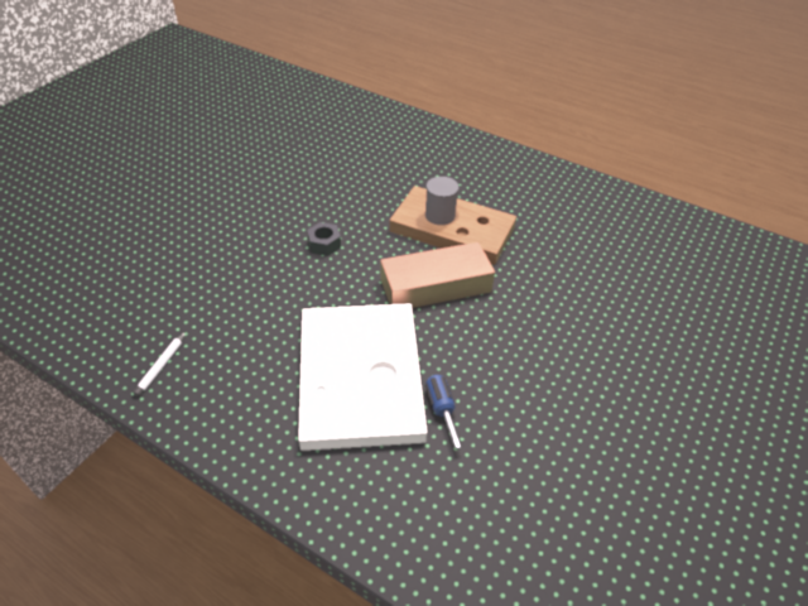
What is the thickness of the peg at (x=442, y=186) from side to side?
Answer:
0.040 meters
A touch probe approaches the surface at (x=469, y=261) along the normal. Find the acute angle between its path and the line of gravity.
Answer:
0°
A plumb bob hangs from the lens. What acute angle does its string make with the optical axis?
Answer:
43°
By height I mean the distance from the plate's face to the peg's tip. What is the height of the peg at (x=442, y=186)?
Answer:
0.048 meters
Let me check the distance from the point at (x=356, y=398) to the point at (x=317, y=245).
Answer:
0.239 meters
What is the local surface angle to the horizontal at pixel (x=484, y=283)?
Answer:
90°
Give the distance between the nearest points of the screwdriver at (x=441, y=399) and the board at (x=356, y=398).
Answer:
0.005 meters
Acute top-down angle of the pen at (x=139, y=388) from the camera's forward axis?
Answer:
19°
